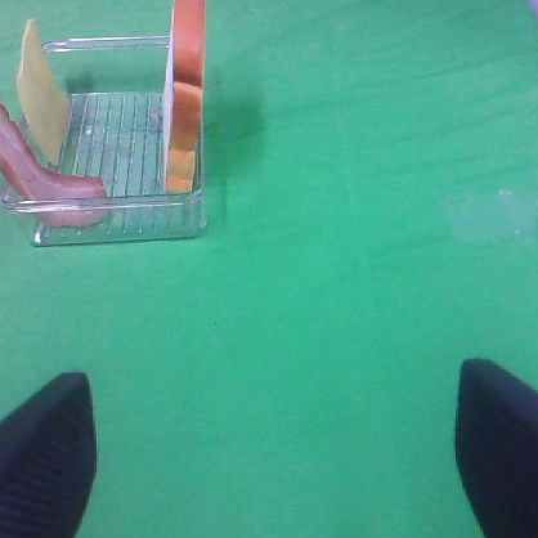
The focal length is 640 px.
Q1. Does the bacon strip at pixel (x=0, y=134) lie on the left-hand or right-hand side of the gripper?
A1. left

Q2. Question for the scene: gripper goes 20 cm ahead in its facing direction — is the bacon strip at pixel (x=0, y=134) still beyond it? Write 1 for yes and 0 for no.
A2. 1

